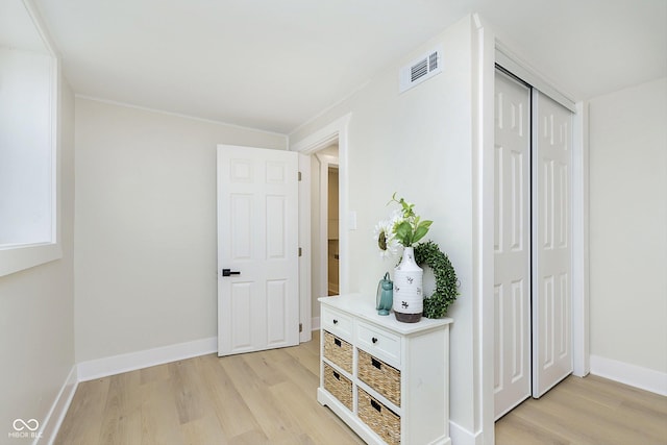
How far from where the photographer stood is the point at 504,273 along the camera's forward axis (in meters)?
1.95

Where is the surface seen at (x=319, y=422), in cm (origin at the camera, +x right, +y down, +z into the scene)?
(-9, 127, 195)

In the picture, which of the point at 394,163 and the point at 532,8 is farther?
the point at 394,163

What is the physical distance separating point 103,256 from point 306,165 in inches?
82.7

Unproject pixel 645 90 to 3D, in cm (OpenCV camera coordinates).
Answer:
(239, -101, 236)

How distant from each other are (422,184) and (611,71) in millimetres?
1690

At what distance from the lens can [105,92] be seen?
2514 millimetres

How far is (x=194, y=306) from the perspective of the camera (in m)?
3.07

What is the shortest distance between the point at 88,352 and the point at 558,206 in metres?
4.02

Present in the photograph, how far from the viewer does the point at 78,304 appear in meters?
2.55

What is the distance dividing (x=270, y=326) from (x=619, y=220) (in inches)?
128

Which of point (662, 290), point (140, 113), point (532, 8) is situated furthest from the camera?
point (140, 113)

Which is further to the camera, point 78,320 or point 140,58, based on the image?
point 78,320

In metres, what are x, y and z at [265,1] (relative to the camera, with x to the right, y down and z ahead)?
(-0.34, -1.10, 1.54)

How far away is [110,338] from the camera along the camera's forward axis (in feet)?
8.77

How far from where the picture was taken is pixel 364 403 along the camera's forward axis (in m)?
1.79

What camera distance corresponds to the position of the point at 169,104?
109 inches

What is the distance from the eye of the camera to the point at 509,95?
2018 millimetres

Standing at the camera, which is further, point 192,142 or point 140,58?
point 192,142

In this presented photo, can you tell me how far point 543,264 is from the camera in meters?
2.25

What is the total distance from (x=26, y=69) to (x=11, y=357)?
1605mm

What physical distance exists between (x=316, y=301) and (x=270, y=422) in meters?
1.90

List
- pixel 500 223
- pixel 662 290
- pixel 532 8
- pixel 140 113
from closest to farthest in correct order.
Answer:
1. pixel 532 8
2. pixel 500 223
3. pixel 662 290
4. pixel 140 113
